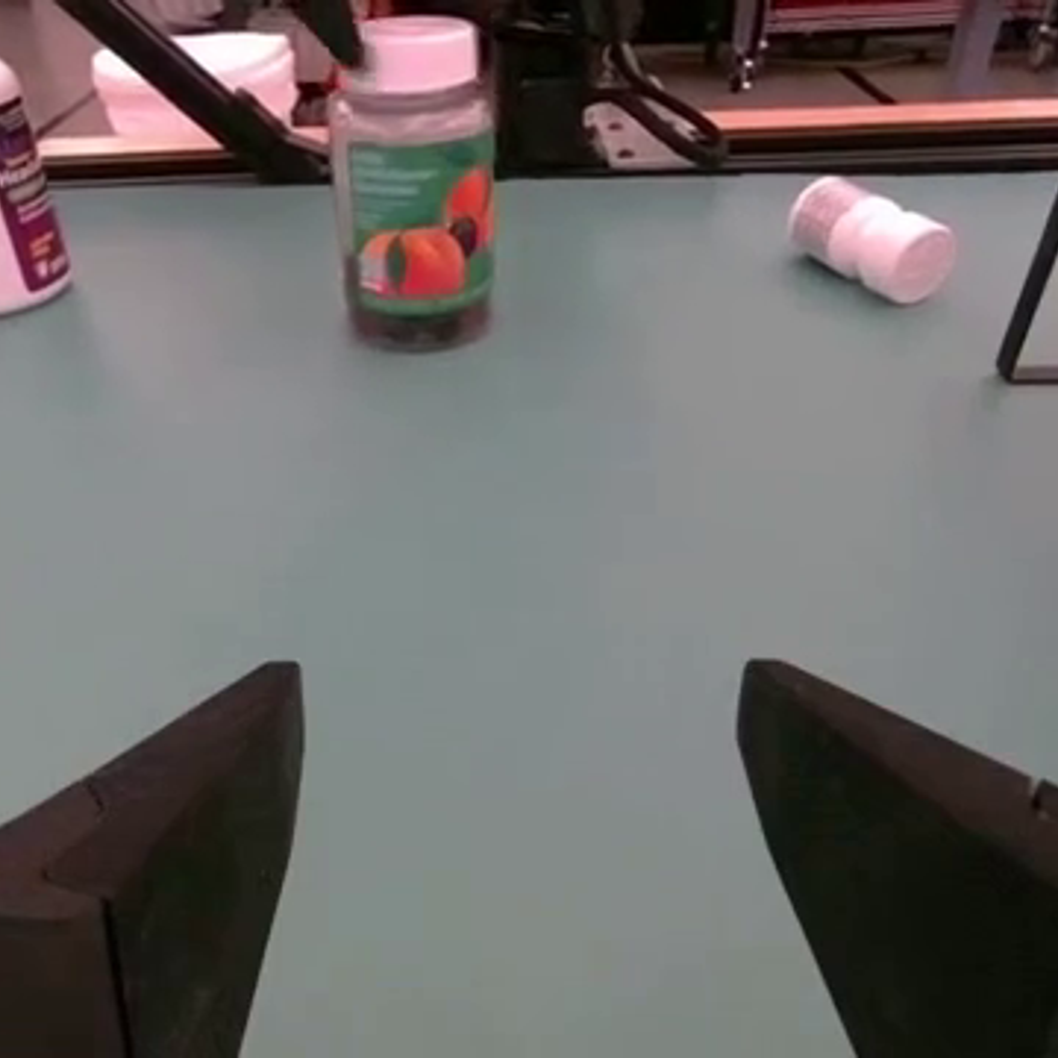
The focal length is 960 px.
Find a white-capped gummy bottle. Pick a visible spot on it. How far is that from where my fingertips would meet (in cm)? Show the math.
Where the fingertips would meet: at (517, 699), depth ≈ 10.9 cm
White-capped gummy bottle: at (415, 177), depth ≈ 33.6 cm
Forward = object depth − fingertip depth = 33.6 − 10.9 = 22.7 cm
Right of the fingertips ≈ -1.4 cm
Down from the fingertips ≈ -14.5 cm
Distance = √(forward² + right² + down²) = √(22.7² + (-1.4)² + (-14.5)²) = 27.0 cm
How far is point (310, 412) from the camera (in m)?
0.352
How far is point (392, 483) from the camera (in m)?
0.314
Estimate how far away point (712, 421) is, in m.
0.335
